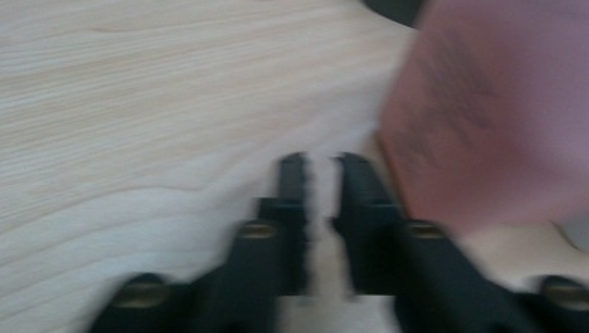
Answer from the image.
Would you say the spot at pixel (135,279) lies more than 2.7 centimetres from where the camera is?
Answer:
yep
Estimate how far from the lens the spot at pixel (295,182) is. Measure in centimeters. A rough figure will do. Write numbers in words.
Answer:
nine centimetres
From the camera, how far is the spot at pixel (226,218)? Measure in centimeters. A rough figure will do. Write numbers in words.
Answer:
twelve centimetres
